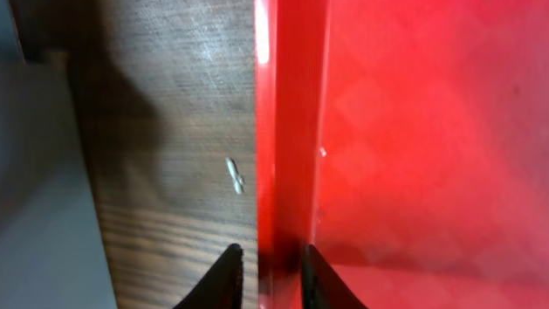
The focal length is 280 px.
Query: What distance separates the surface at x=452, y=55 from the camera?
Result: Approximately 7.5cm.
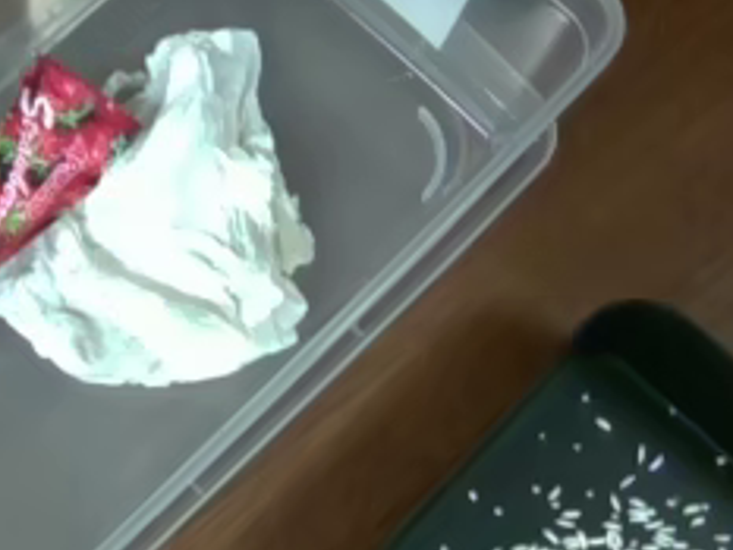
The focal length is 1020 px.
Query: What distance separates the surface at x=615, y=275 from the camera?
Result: Approximately 42.6cm.
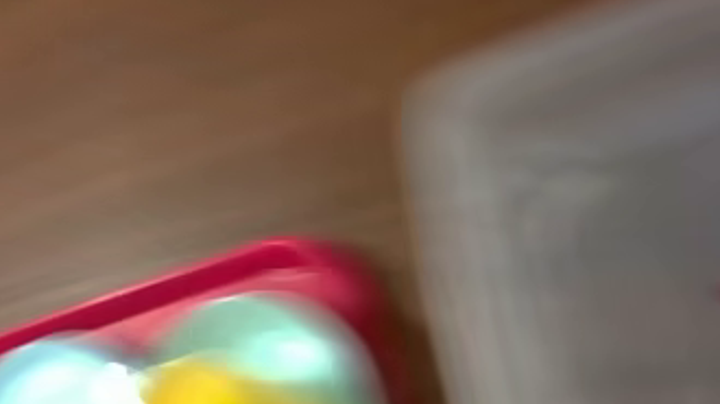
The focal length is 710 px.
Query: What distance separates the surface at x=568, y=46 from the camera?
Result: Approximately 34.8cm.
